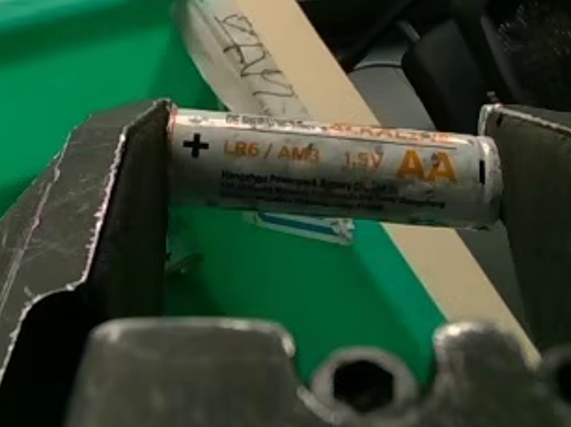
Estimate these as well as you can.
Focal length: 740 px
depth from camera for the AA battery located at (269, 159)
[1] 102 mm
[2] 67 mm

[1] 102 mm

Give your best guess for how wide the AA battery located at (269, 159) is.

13 mm

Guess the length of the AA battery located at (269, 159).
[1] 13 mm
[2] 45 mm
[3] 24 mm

[2] 45 mm

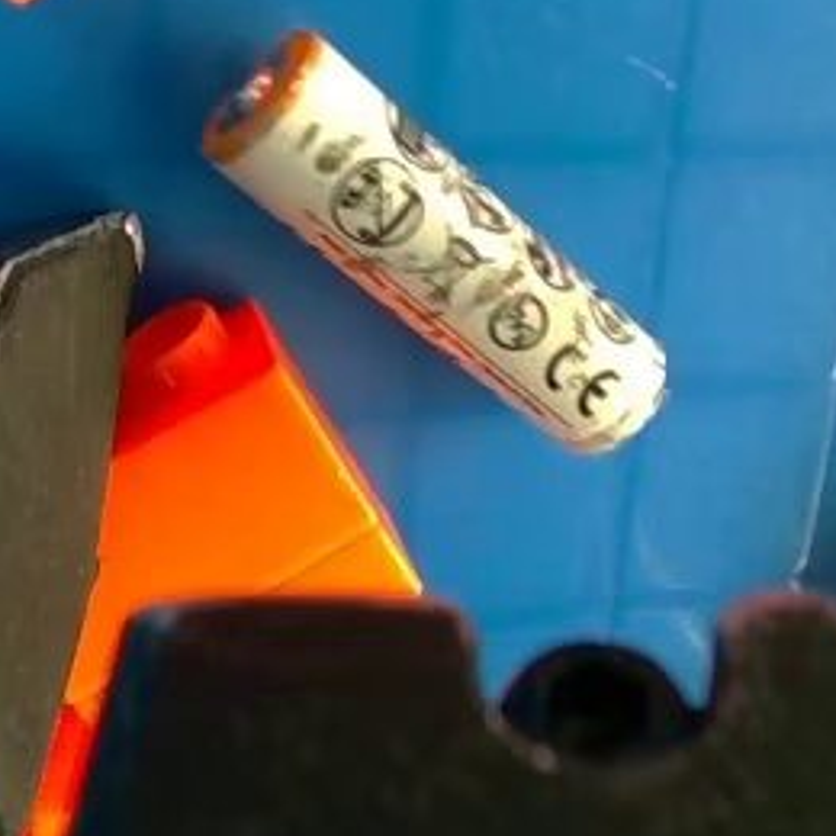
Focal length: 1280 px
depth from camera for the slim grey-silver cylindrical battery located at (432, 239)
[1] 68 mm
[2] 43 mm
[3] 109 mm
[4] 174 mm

[3] 109 mm

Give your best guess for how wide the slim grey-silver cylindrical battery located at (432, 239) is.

13 mm

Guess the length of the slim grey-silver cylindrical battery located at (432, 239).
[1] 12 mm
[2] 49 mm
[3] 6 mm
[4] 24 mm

[2] 49 mm

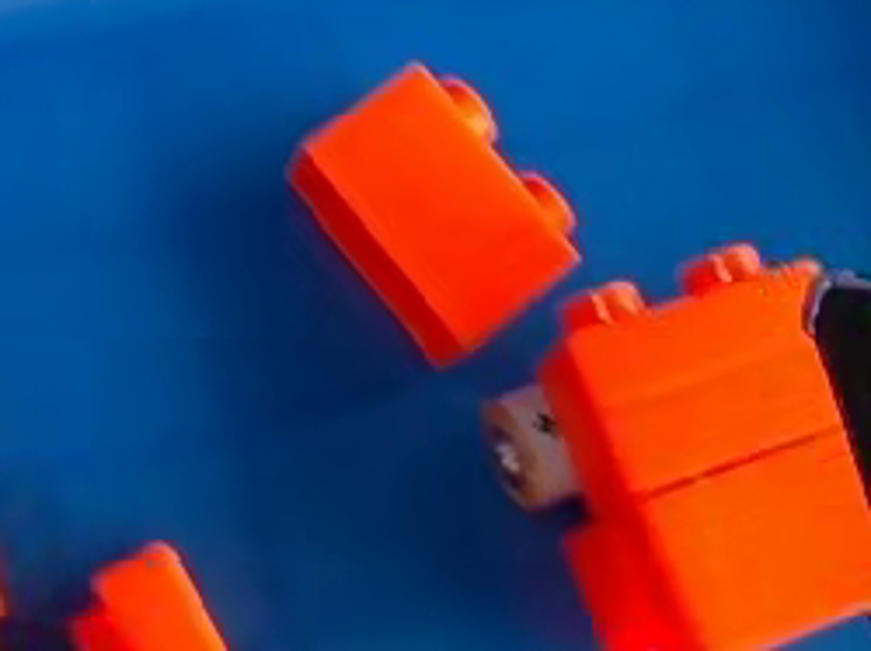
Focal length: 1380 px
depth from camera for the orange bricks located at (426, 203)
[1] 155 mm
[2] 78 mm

[1] 155 mm

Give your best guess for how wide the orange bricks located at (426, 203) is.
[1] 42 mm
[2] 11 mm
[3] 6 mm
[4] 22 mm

[4] 22 mm

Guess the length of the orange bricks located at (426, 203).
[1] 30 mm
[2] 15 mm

[1] 30 mm

